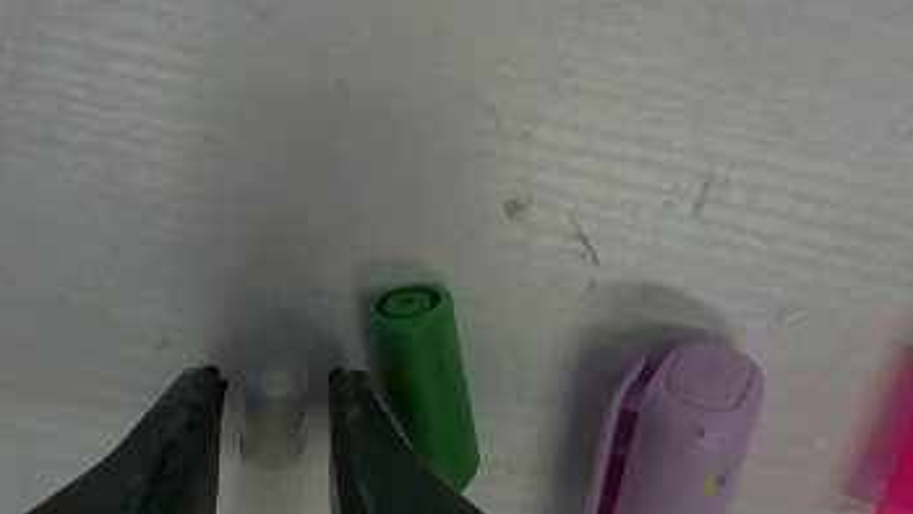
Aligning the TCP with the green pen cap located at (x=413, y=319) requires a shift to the right.
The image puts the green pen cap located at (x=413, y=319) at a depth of 0.14 m.
